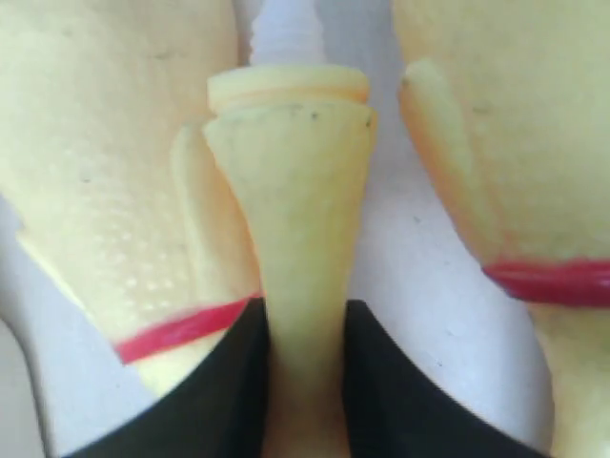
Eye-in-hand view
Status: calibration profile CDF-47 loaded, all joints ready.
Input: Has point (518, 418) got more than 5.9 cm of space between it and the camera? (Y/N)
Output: Y
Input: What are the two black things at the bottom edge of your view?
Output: My gripper's fingers
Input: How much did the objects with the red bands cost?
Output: I can't tell from the photo
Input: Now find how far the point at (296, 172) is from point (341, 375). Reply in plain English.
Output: I get 3.8 cm.
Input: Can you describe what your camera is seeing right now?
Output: Two black gripper fingers are around a pale yellow piece with a flared end, with more pale yellow objects marked by red bands lying on a light surface.
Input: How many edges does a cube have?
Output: A cube has 12 edges.
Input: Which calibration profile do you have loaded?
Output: The loaded calibration profile is CDF-47.
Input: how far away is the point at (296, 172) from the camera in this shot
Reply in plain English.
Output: The depth is 9.1 cm.
